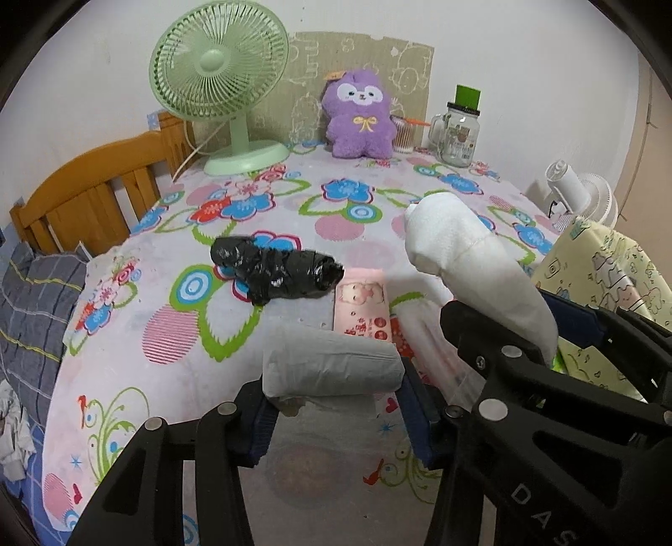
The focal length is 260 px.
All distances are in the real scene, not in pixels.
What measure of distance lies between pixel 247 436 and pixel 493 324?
0.299 feet

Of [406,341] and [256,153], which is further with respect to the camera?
[256,153]

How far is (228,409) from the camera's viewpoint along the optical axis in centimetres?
7.4

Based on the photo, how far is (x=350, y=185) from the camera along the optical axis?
1.148 ft

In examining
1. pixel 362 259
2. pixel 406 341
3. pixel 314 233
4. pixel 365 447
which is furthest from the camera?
pixel 314 233

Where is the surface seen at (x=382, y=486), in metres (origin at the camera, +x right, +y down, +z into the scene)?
(0.024, 0.107, 0.113)

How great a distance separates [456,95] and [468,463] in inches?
23.02

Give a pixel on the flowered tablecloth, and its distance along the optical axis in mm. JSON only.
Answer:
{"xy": [126, 356], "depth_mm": 155}

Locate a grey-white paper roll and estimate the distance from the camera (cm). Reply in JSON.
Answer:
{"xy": [332, 366], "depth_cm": 9.1}

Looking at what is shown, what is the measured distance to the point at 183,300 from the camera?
19.9cm

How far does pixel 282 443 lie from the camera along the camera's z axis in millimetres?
129

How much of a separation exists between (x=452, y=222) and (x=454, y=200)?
1.4 cm

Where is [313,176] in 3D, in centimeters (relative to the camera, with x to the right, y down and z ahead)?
(-4.0, -18.2, 37.4)

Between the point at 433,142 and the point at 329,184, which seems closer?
the point at 329,184

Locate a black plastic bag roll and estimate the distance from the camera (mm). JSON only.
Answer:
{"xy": [274, 273], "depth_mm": 191}

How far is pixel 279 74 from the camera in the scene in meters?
0.277

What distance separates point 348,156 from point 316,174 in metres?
0.101

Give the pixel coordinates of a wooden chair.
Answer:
(88, 197)

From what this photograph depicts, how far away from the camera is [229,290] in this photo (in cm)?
20.8

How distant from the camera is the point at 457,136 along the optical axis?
0.415 m

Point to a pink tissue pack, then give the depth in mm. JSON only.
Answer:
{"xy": [363, 308], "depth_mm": 188}

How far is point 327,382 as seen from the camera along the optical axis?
8.9cm

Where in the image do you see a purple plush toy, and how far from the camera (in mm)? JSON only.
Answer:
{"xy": [361, 115], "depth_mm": 396}
